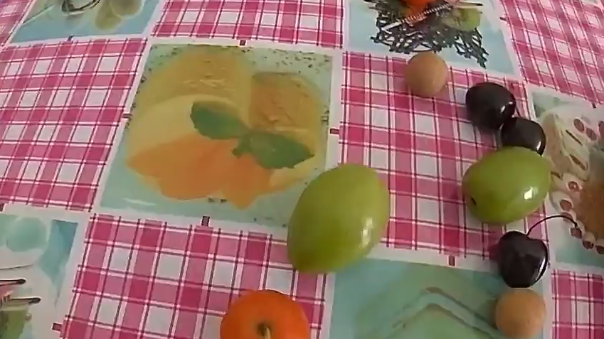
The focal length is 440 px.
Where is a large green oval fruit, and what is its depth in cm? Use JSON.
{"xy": [338, 223], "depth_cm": 17.8}
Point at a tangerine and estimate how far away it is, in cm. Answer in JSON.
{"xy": [262, 325], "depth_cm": 16.7}
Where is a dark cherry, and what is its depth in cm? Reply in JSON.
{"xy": [519, 133], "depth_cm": 19.9}
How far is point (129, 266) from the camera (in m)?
0.21
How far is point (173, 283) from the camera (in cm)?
20.6
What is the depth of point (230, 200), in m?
0.22
